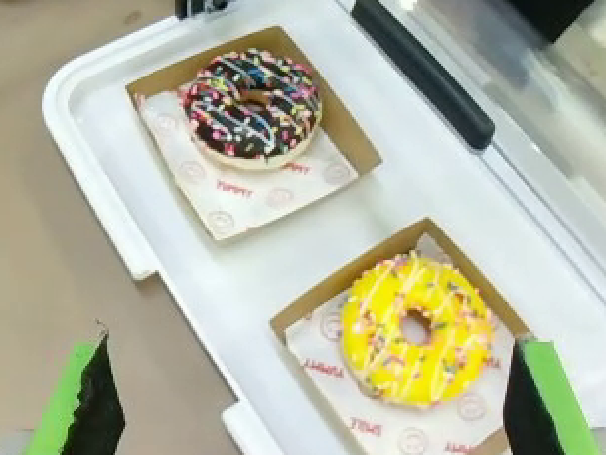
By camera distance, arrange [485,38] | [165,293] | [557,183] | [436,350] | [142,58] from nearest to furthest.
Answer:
[557,183] → [485,38] → [436,350] → [165,293] → [142,58]

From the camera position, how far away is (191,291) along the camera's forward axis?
0.46 meters

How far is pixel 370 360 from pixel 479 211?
0.498ft

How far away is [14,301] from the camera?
0.45m

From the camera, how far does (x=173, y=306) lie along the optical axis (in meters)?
0.46

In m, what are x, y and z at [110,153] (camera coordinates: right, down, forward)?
(-0.137, -0.051, 0.497)

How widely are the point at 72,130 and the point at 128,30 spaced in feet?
0.40

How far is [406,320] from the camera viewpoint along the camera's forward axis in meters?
0.44

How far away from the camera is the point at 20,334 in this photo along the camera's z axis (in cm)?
44.0

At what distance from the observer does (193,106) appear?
0.48m

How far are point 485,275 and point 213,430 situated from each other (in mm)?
208

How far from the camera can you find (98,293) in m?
0.46

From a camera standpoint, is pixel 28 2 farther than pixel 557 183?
Yes

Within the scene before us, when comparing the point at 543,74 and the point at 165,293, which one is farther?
the point at 165,293

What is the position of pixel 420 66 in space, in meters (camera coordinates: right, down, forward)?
(0.052, -0.070, 0.308)

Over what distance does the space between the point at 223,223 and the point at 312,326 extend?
0.307 ft

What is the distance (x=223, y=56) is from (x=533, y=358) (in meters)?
0.41

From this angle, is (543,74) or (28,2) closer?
(543,74)

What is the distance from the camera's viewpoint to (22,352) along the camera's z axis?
43.5 cm

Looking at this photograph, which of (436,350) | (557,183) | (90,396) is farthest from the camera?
(436,350)

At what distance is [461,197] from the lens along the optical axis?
50.9cm

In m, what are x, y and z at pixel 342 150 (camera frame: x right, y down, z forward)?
(0.028, -0.055, 0.511)

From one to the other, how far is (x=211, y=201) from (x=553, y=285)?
245mm
